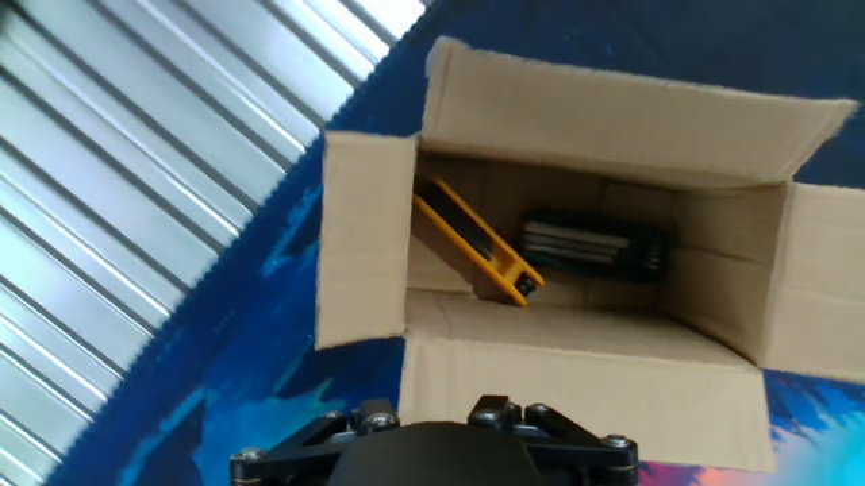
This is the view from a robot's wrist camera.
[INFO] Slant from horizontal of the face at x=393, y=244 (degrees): 42
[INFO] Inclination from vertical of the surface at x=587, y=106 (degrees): 46
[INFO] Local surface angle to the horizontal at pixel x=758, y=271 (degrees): 89
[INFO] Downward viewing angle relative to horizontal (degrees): 85
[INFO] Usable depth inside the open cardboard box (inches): 6.8
